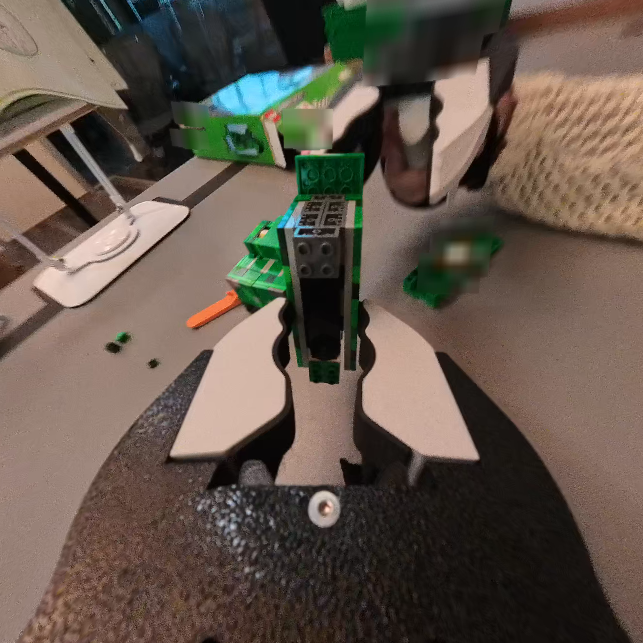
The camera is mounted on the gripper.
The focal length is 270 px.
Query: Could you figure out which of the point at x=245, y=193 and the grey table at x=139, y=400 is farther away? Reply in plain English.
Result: For the point at x=245, y=193 versus the grey table at x=139, y=400, the deeper object is the point at x=245, y=193.
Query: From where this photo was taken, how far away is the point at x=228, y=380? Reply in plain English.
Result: Along the camera's viewing axis, the point at x=228, y=380 is 8.1 centimeters out.
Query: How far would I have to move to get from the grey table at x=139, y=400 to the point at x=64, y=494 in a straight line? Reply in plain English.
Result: The point at x=64, y=494 lies at a distance from the grey table at x=139, y=400 of about 8.0 centimeters.
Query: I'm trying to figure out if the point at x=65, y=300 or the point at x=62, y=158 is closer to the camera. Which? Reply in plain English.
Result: From the camera's viewpoint, the closer of the point at x=65, y=300 and the point at x=62, y=158 is the point at x=65, y=300.
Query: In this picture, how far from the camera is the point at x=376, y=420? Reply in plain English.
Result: The depth of the point at x=376, y=420 is 7.0 centimeters.
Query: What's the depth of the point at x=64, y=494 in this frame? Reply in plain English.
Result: The point at x=64, y=494 has a depth from the camera of 21.0 centimeters.
